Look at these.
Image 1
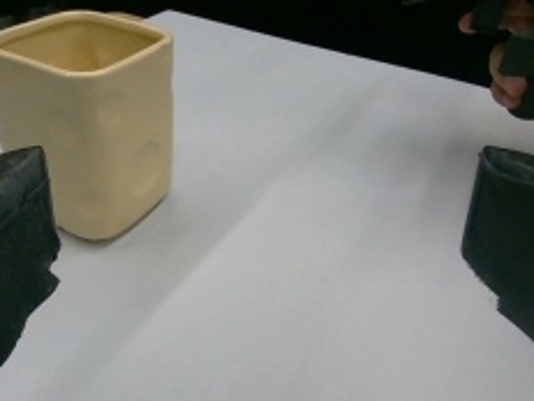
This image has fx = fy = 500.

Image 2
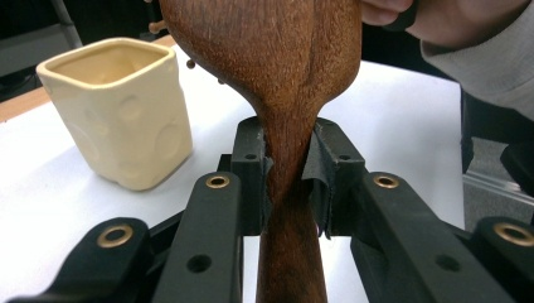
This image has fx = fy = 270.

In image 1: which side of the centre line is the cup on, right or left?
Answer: Left.
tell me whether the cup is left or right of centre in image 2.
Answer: Left.
